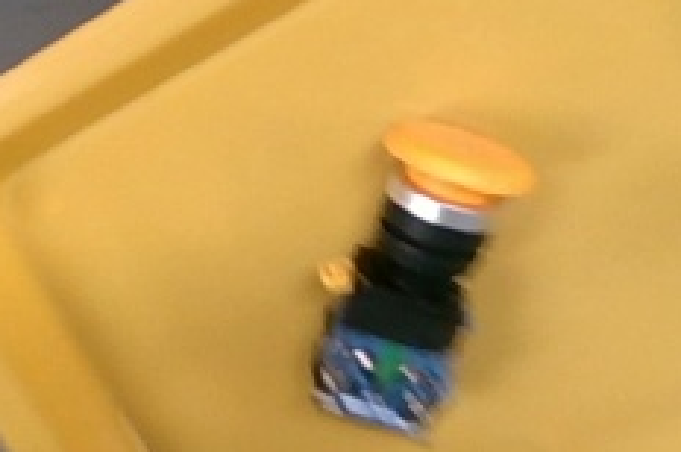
**Was the camera aimed too far right to have the orange-yellow button at pixel (x=465, y=168) centred?**
No.

**Because of the orange-yellow button at pixel (x=465, y=168), which side of the frame is the safe lane, right or left?**
Left.

